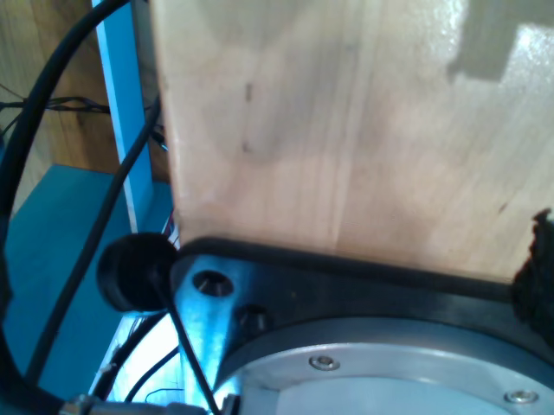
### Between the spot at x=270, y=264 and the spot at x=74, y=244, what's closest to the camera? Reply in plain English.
That's the spot at x=270, y=264.

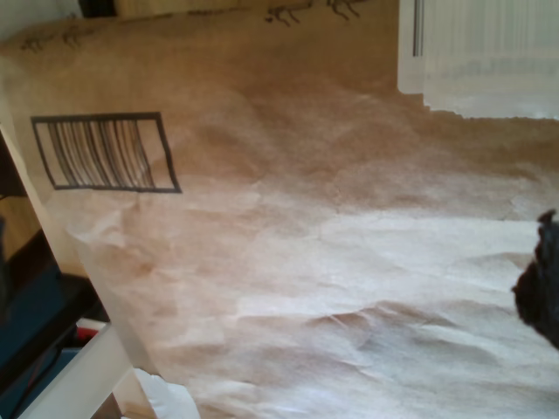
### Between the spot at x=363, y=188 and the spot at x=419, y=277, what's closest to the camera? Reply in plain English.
That's the spot at x=363, y=188.

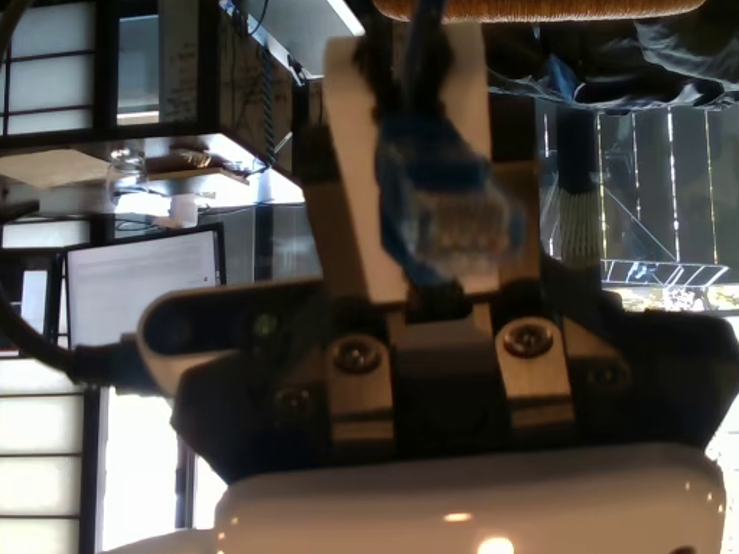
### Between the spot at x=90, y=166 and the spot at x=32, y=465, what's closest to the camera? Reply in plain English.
That's the spot at x=90, y=166.

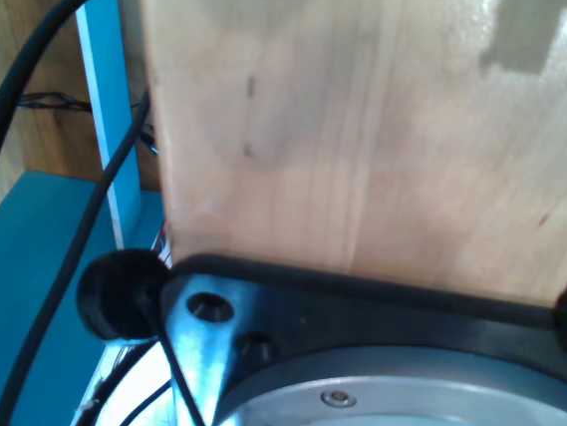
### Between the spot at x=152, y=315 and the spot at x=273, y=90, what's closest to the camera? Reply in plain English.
That's the spot at x=273, y=90.

